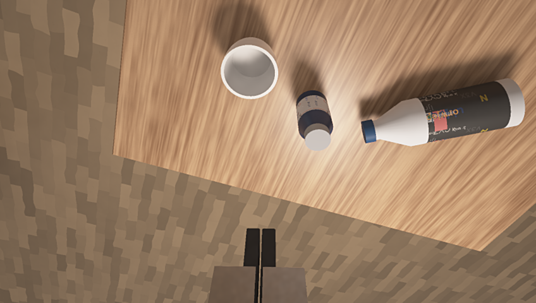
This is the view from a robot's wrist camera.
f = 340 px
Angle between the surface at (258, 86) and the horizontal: 84 degrees
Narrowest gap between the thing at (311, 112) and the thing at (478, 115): 4.4 cm
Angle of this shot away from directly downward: 36 degrees
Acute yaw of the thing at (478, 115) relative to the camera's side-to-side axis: 15 degrees
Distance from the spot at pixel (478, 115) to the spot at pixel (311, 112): 19.6 cm
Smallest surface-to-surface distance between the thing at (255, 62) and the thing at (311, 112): 4.9 cm
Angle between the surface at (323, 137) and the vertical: 90 degrees
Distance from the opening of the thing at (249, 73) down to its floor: 4.2 cm
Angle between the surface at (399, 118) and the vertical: 33 degrees
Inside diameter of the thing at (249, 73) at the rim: 5.8 cm
